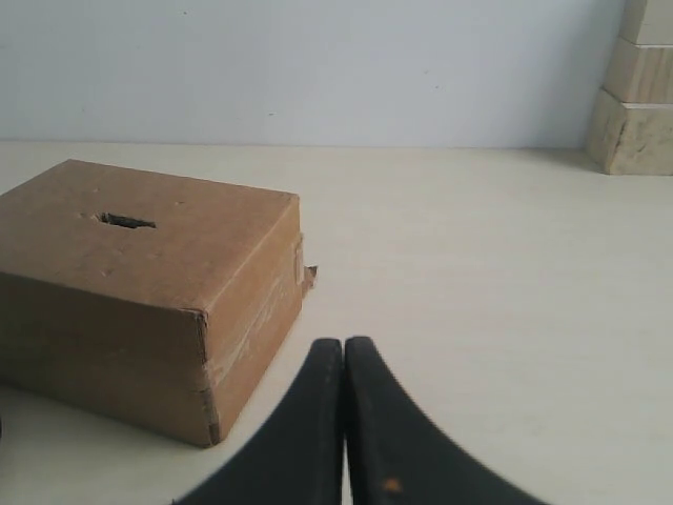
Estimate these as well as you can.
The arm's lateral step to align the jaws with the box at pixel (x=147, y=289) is 95 mm to the left.
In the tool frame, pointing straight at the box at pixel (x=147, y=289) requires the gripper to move down.
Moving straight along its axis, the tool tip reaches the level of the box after 138 mm.
